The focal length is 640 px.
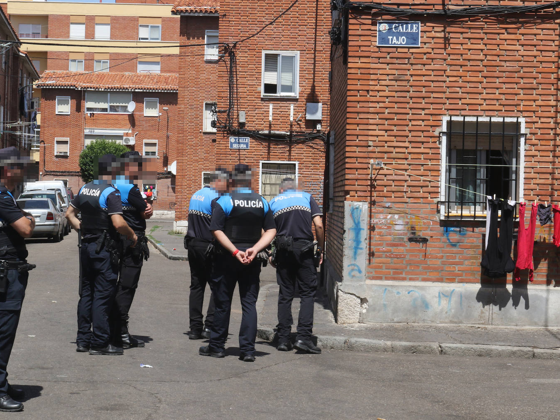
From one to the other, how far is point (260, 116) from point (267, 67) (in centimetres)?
150

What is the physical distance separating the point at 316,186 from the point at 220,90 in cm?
410

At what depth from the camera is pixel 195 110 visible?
25.3 metres

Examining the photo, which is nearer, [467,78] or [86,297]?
[86,297]

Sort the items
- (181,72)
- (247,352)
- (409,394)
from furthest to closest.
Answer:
1. (181,72)
2. (247,352)
3. (409,394)

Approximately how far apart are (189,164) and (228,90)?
20.1 ft

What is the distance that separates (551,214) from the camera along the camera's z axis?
830 cm

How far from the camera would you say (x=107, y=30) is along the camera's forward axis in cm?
5692

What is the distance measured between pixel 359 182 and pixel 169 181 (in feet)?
133

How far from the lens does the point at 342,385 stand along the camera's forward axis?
5.85 metres

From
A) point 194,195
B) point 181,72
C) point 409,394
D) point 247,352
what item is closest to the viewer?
point 409,394

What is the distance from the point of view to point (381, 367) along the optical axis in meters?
6.68

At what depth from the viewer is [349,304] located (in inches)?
330

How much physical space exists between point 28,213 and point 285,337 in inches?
135

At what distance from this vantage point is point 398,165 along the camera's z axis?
849 centimetres

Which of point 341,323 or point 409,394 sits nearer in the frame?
point 409,394

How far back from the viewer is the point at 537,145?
27.7 ft

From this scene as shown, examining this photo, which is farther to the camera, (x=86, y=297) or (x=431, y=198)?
(x=431, y=198)

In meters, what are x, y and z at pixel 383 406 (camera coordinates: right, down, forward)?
(0.84, 1.60, 5.20)

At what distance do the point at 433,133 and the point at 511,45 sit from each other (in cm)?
154

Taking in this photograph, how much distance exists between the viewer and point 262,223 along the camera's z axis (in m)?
6.77

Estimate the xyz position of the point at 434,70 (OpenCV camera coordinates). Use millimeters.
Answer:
(2048, -1850, 8471)

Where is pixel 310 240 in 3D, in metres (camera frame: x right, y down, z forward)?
(0.36, 0.35, 7.44)
